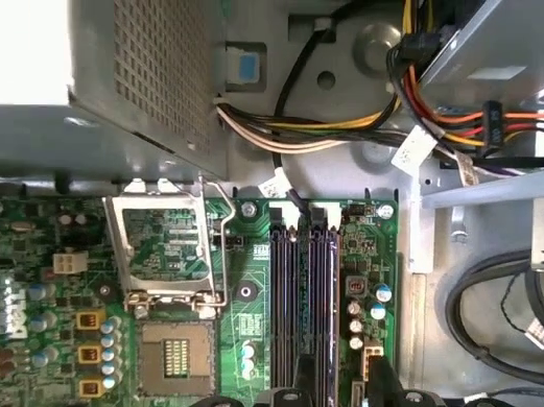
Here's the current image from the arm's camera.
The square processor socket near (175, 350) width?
Around 0.039 m, I'd say.
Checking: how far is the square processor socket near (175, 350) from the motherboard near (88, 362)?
That's roughly 0.045 m.
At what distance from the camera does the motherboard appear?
I'd estimate 0.215 m.
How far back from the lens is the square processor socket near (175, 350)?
Estimated at 0.222 m.
